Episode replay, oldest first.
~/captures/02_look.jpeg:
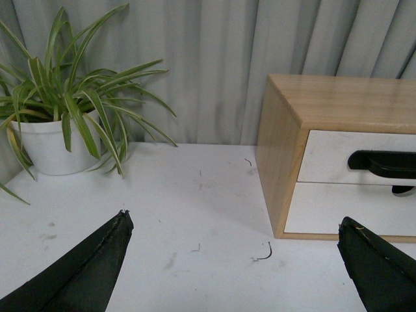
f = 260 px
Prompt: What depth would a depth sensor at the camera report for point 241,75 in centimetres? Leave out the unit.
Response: 59.7

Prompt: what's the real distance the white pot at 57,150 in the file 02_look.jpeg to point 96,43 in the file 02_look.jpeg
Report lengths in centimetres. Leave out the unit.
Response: 25.2

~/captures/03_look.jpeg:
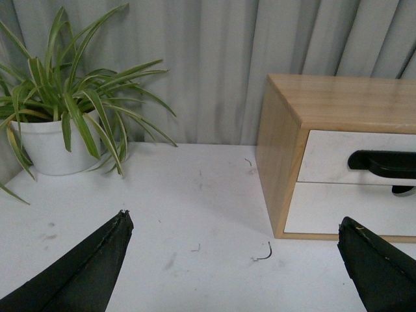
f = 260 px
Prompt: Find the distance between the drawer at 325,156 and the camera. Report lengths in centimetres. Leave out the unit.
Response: 34.0

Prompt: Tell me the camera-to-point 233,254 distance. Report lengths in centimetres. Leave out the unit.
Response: 39.9

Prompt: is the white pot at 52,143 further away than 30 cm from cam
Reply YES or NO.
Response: YES

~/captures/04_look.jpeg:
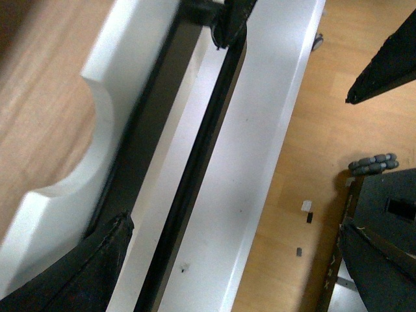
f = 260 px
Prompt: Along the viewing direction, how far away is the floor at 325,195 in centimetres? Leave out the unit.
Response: 92.7

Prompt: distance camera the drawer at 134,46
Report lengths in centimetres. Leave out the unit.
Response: 9.3

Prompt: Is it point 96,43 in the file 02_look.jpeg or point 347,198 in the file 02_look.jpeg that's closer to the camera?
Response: point 347,198 in the file 02_look.jpeg

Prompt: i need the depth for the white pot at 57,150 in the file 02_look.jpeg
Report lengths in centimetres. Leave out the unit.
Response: 51.1

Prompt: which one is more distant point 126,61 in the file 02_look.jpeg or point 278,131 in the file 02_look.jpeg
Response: point 126,61 in the file 02_look.jpeg

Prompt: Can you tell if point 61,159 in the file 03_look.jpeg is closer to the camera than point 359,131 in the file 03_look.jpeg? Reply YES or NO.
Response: NO

